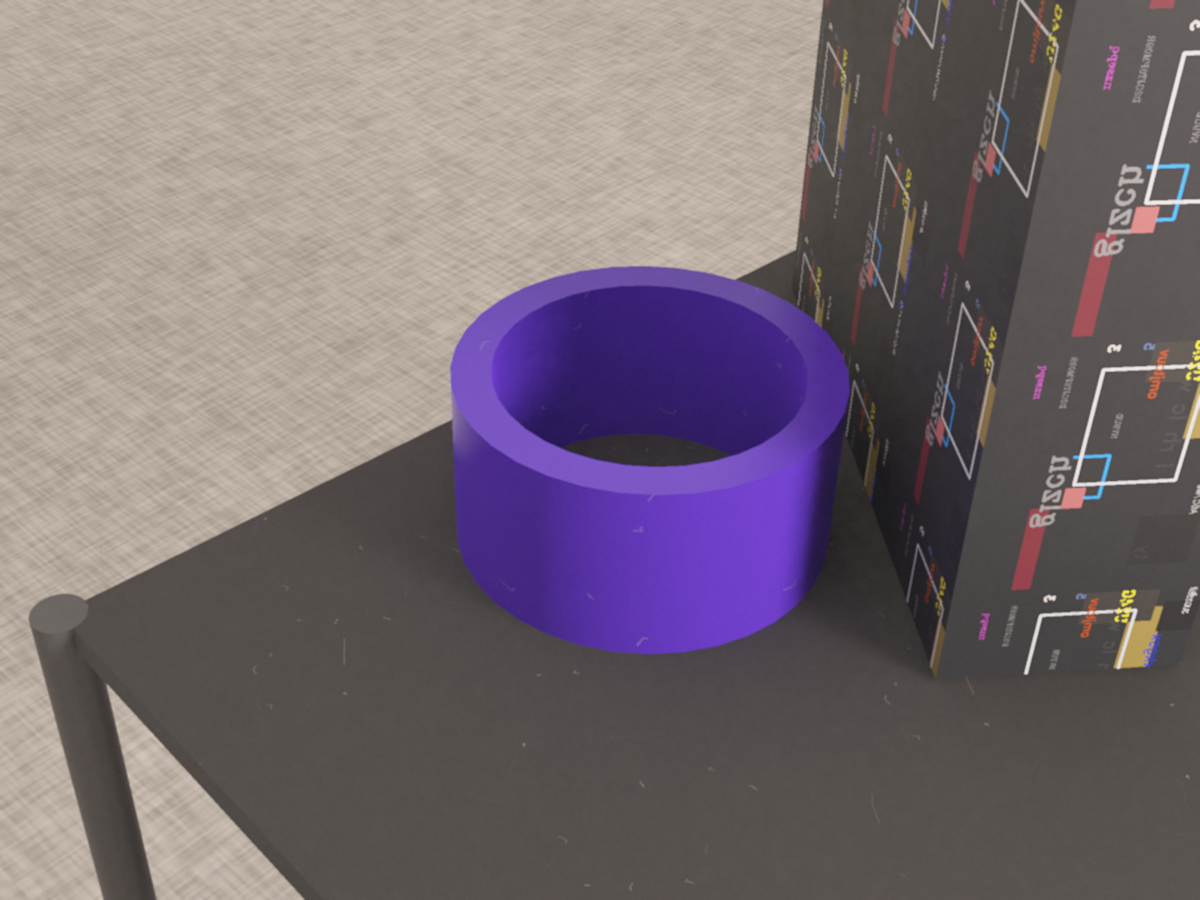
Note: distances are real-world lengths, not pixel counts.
distance the spot at pixel [400, 433] to the spot at pixel [1060, 558] = 64.9 cm
the spot at pixel [206, 807]/the spot at pixel [213, 606] closer to camera = the spot at pixel [213, 606]
the spot at pixel [685, 738] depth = 35.9 cm
the spot at pixel [400, 433]/the spot at pixel [746, 860] farther from lens = the spot at pixel [400, 433]
camera depth of the spot at pixel [1060, 558] = 35.4 cm
